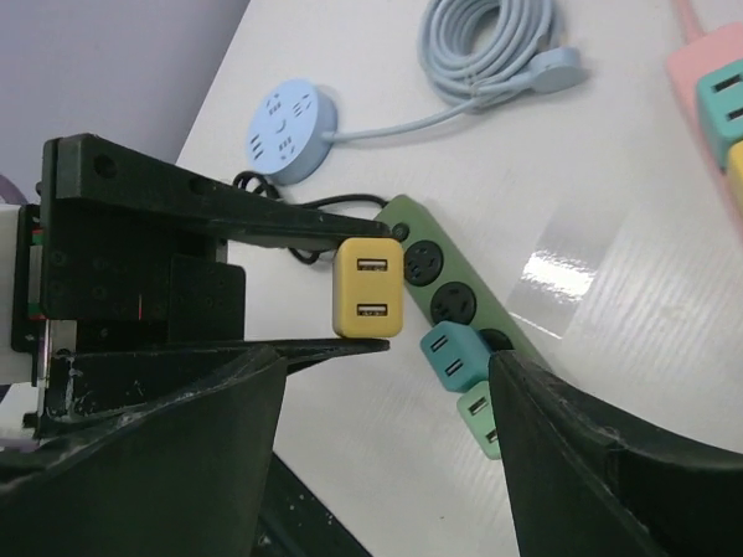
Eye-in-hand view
**Question:** The yellow plug at <367, 263> needs to end up where the green power strip at <444, 285> is; how far left/right, up/down and forward/back should it go by the camera's axes?
A. 1.9 inches left, 0.2 inches down and 6.4 inches forward
B. 1.9 inches right, 0.2 inches down and 6.4 inches forward
**Answer:** B

**Question:** Work out the camera-relative left/right, up/down and forward/back move that takes the green power strip at <444, 285> to the spot where the teal plug at <737, 108> is.
A. 5.2 inches left, 3.4 inches up and 4.7 inches back
B. 5.2 inches right, 3.4 inches down and 4.7 inches back
C. 5.2 inches right, 3.4 inches up and 4.7 inches back
D. 5.2 inches left, 3.4 inches down and 4.7 inches back
**Answer:** C

